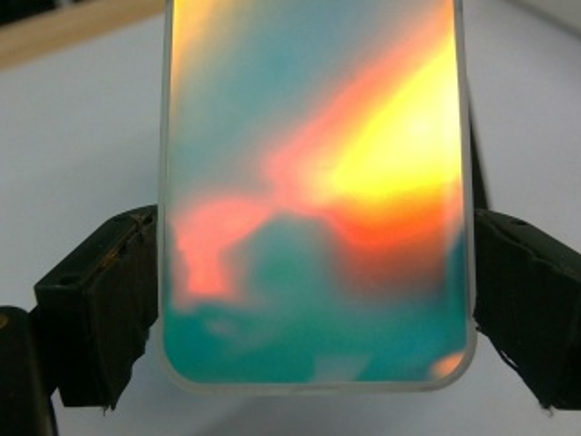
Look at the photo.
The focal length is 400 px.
Does the gap between the lens and the surface at (547,324) exceed 0.2 metres? (yes/no)
No.
Estimate depth: the surface at (49,91).
0.261 metres.
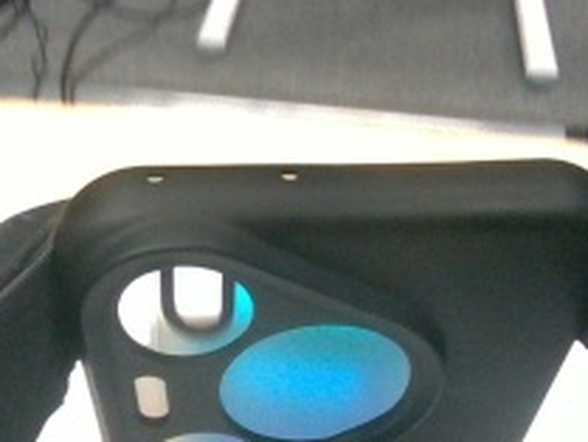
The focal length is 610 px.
Does the gap between the lens and the surface at (192,23) exceed 3.1 metres? (yes/no)
No.
Estimate depth: the surface at (507,29).
1.487 metres.
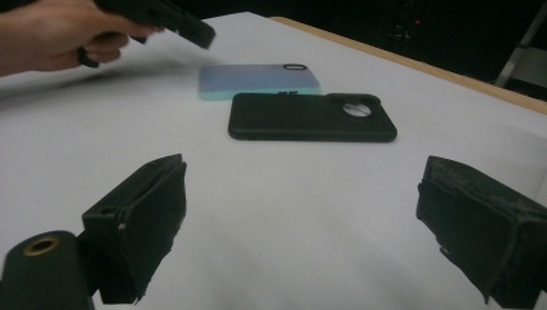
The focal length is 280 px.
Does the gap between the lens and the surface at (503,176) exceed 0.16 metres? (yes/no)
Yes.
Estimate depth: the surface at (477,156).
0.261 metres.
